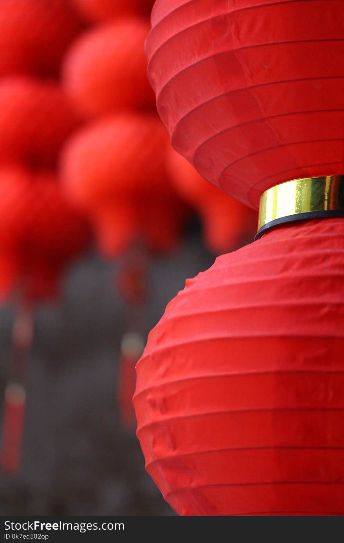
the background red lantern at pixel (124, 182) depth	1.77 metres
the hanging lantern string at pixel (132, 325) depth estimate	1.97 metres
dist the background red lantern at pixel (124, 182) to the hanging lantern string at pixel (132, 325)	0.29 metres
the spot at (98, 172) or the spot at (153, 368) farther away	the spot at (98, 172)
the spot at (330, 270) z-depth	0.96 metres
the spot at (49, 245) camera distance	1.96 metres
